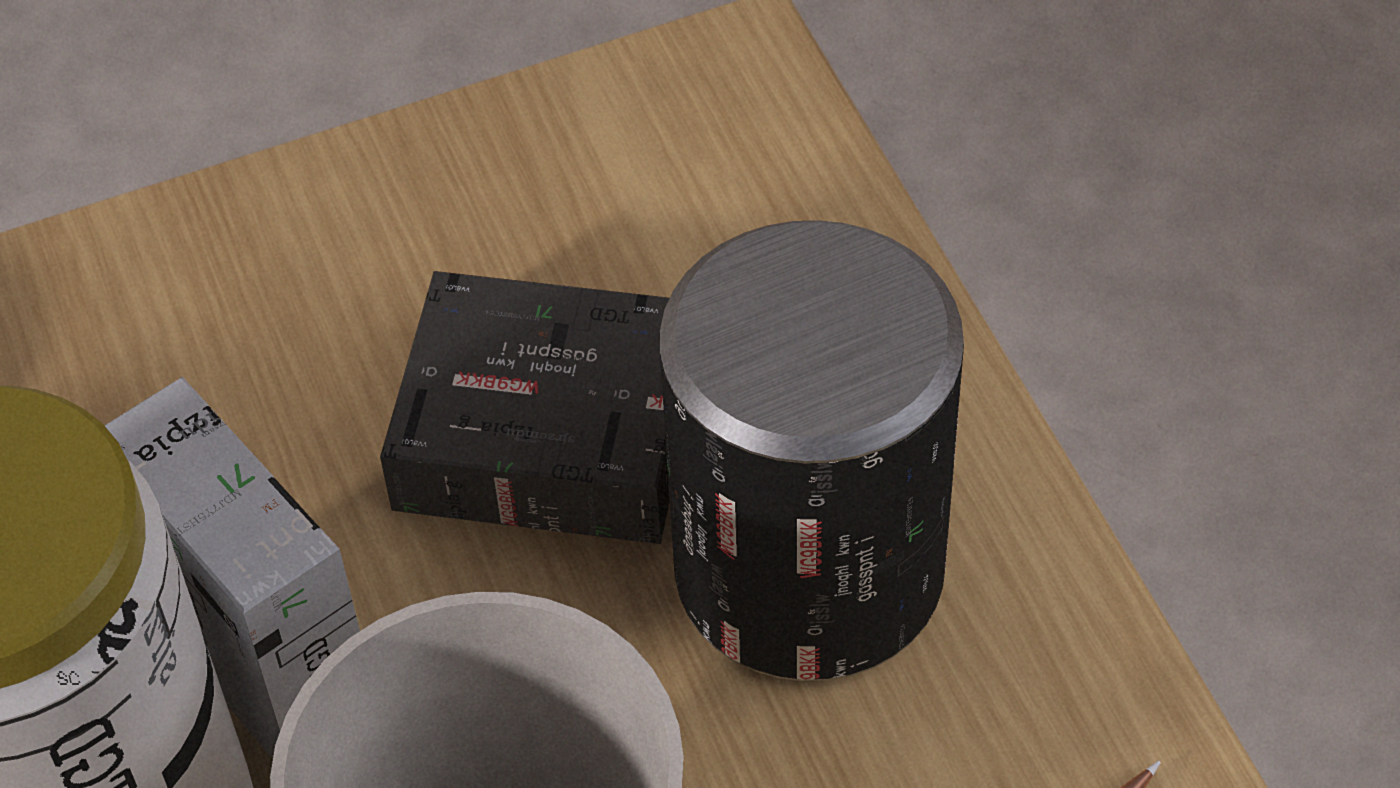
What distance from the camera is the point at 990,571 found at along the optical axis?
739 mm

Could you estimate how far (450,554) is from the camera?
747 millimetres

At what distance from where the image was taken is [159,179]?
1924 millimetres

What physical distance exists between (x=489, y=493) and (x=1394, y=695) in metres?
1.039

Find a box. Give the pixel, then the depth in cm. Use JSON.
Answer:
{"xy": [533, 409], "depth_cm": 74.2}

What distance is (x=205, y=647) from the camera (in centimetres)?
64.2

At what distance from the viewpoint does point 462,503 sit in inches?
29.39

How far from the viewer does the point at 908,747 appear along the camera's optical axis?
2.321 feet

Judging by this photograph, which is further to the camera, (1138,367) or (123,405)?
(1138,367)

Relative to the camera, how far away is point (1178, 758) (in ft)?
2.307

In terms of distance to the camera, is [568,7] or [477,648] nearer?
[477,648]

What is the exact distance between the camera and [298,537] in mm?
645

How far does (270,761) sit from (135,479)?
130mm

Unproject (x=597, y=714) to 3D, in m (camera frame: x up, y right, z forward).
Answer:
(-0.075, -0.024, 0.634)

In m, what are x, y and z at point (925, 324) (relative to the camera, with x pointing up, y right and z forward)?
(0.017, 0.055, 0.652)

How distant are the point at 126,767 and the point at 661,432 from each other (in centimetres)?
18.9

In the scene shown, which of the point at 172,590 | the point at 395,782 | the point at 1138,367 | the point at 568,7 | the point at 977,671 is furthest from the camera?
the point at 568,7
